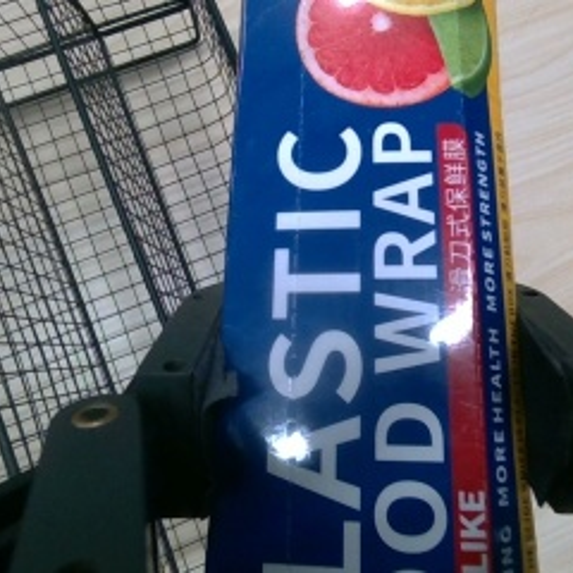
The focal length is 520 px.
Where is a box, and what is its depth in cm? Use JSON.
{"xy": [371, 459], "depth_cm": 7.7}
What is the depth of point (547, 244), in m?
0.373
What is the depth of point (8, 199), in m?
0.349
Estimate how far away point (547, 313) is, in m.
0.086
